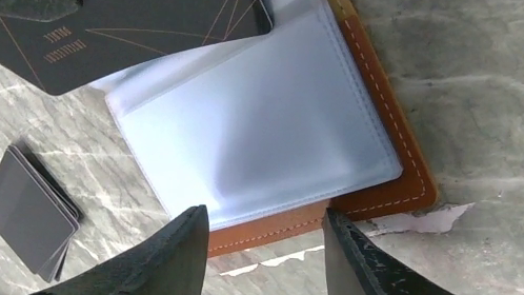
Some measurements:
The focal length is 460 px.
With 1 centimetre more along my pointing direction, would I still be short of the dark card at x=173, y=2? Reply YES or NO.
YES.

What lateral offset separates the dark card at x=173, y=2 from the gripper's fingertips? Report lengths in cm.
Probably 2.5 centimetres left.

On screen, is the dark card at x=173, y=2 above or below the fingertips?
In the camera image, the dark card at x=173, y=2 is above the fingertips.

